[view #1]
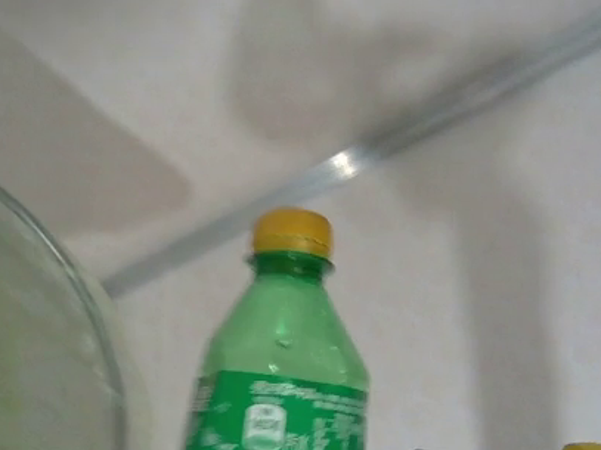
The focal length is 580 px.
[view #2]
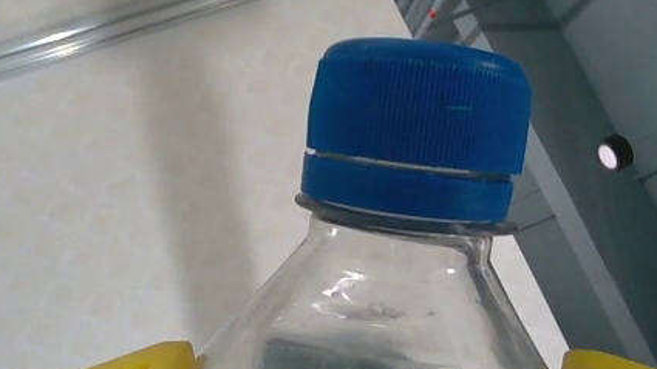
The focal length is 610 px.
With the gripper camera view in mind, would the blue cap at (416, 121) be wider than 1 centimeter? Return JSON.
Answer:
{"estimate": true}
